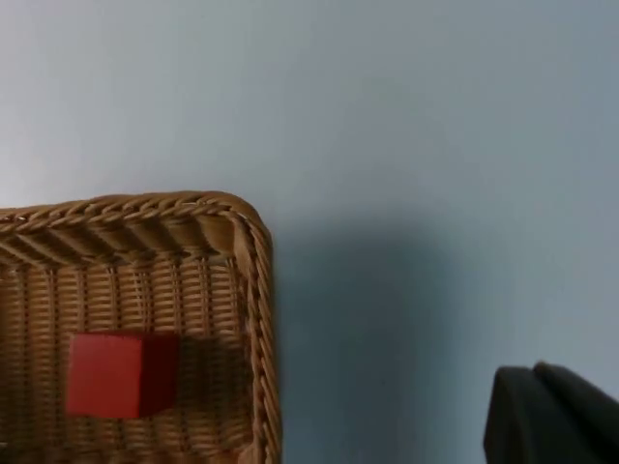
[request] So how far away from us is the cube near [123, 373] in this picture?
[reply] About 36.1 centimeters.
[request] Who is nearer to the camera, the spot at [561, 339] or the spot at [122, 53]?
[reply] The spot at [561, 339].
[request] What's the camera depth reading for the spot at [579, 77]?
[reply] About 41.6 centimeters.
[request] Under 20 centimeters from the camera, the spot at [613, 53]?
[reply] No.
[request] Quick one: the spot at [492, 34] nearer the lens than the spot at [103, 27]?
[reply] Yes.
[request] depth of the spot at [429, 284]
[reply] About 42.1 centimeters.
